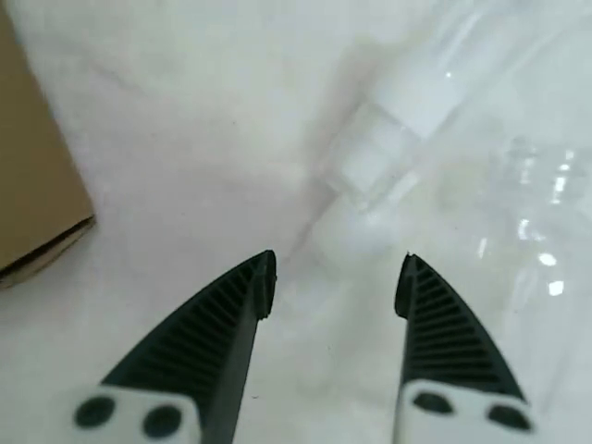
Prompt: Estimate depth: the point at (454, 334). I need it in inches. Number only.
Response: 3.8

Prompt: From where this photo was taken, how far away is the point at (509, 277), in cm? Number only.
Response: 14.6

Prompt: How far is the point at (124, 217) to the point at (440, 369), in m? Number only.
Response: 0.114

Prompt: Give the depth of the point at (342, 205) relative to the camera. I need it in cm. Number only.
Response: 13.9

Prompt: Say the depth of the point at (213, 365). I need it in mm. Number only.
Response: 90

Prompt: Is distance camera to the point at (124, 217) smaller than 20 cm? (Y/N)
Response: Y

